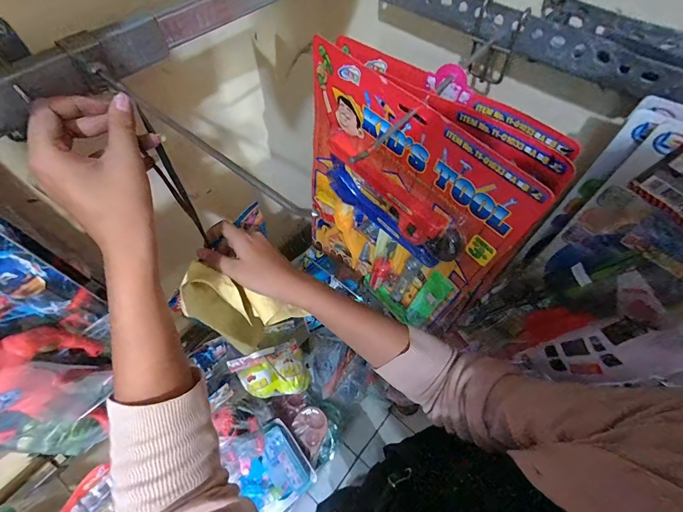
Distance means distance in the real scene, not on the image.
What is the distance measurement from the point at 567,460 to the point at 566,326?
0.179m

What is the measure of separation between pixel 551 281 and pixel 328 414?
1.063 meters

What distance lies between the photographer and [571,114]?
359 mm

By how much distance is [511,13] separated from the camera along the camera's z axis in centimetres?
29.8

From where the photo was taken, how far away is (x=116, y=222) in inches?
9.81

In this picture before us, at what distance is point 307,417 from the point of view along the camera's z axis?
1149mm

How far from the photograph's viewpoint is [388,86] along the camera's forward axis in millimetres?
286

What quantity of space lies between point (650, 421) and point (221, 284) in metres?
0.384

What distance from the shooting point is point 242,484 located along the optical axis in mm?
967

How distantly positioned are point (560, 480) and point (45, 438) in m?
0.449

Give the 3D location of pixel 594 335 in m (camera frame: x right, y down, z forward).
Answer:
(0.224, 0.071, 0.297)

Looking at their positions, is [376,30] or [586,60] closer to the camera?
[586,60]

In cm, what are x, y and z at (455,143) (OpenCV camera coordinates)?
(9.1, -9.0, 26.7)

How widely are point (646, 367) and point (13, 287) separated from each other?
47.9 cm

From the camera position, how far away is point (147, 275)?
25.9 centimetres

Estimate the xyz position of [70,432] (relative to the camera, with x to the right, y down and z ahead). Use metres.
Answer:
(-0.287, 0.188, 0.356)

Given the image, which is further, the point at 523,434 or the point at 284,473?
the point at 284,473

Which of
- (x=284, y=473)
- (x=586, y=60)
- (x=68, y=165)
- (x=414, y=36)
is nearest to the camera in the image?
(x=68, y=165)

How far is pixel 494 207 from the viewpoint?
274 mm

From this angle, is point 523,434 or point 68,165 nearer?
point 68,165

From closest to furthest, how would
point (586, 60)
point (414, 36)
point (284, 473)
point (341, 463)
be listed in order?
point (586, 60) → point (414, 36) → point (284, 473) → point (341, 463)

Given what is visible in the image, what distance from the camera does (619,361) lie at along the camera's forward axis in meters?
0.279

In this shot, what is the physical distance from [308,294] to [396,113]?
0.219 m
